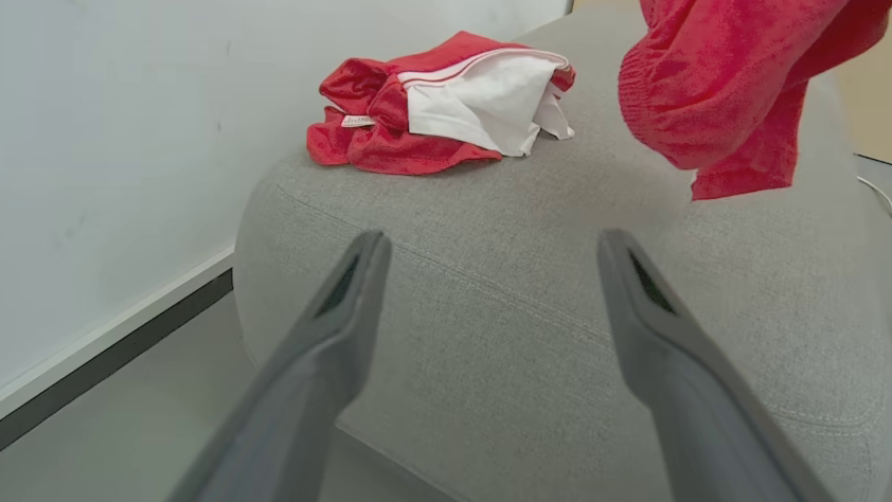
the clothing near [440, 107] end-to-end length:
24.6 cm.
